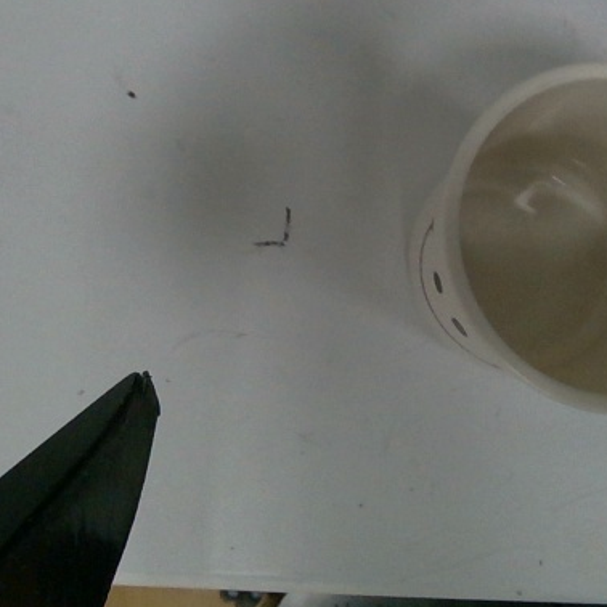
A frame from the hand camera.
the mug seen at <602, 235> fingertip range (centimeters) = 18.5
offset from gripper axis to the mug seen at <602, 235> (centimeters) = right 9.5 / down 5.7
